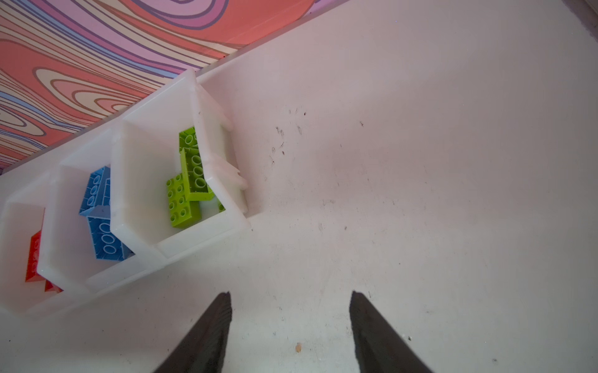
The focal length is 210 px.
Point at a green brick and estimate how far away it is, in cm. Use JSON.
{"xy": [198, 191], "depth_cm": 26.5}
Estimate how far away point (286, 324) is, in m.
0.21
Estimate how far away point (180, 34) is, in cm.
34.3
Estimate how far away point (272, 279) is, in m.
0.23
